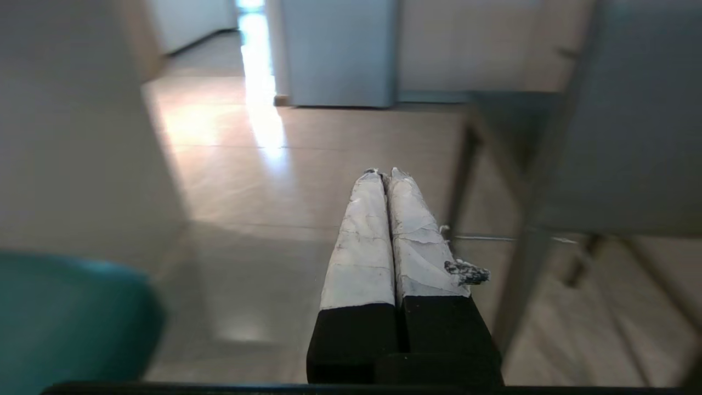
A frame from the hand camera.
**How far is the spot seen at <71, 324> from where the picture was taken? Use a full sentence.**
The distance between the camera and the spot seen at <71, 324> comes out to 24.6 cm.

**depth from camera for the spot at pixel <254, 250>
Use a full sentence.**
Looking through the camera, the spot at pixel <254, 250> is about 121.0 cm away.

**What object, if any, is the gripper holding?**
Nothing

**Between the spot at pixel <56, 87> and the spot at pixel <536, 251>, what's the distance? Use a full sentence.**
The spot at pixel <56, 87> and the spot at pixel <536, 251> sit about 98.5 cm from each other.

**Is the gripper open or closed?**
Closed

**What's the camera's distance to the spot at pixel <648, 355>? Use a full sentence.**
From the lens, the spot at pixel <648, 355> is about 88.3 cm away.

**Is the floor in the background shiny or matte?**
Shiny, with light reflecting off it

